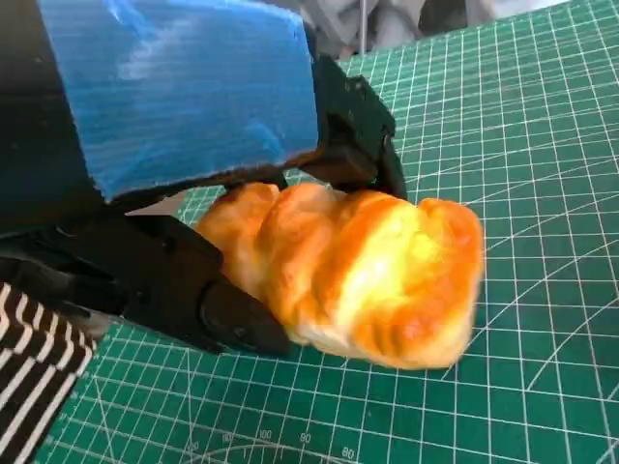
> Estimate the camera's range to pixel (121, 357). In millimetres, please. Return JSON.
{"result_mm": 186}
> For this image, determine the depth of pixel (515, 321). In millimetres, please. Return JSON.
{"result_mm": 126}
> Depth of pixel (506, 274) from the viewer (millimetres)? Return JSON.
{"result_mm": 138}
